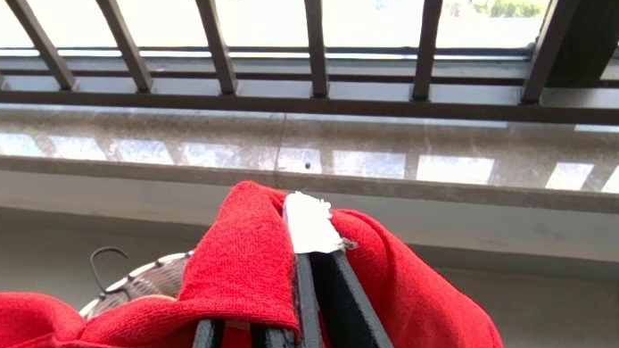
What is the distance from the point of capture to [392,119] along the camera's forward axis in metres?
0.836

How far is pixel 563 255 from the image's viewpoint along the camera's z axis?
3.008 ft

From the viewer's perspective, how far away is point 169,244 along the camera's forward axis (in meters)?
1.067

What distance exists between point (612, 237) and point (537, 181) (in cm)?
18.4

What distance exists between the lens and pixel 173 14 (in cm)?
79.2

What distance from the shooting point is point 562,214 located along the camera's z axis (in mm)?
826

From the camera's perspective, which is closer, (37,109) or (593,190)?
(593,190)

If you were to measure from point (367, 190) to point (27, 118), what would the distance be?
561 mm

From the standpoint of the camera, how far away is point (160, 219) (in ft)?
3.290

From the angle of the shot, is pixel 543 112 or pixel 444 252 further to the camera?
pixel 444 252

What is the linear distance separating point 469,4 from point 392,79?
4.95 inches

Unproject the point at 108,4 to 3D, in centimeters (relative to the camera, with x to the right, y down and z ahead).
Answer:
(-25.0, -21.0, 70.8)

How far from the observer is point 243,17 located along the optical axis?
0.777 meters

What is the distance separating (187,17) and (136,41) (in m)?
0.095

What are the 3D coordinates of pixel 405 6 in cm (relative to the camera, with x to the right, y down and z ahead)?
(11.1, -20.0, 74.1)

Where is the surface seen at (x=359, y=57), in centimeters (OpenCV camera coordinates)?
(6.5, -15.8, 82.7)

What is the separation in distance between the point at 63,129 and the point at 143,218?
21.9 cm

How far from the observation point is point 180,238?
1.056m

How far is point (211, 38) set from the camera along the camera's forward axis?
2.409ft

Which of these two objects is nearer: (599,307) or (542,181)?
(542,181)

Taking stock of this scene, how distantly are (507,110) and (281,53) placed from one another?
12.08 inches
